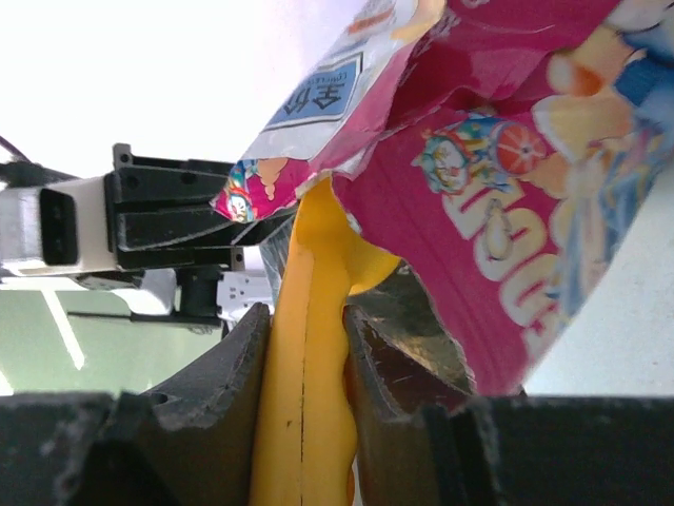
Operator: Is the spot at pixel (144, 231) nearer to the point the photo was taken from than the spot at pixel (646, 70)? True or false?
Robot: False.
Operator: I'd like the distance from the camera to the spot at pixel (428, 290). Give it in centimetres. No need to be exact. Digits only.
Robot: 16
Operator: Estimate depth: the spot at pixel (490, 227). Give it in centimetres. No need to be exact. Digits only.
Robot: 18
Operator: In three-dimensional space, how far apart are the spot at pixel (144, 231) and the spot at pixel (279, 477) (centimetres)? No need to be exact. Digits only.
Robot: 22
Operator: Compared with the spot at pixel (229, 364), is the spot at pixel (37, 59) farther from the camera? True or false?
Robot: True.
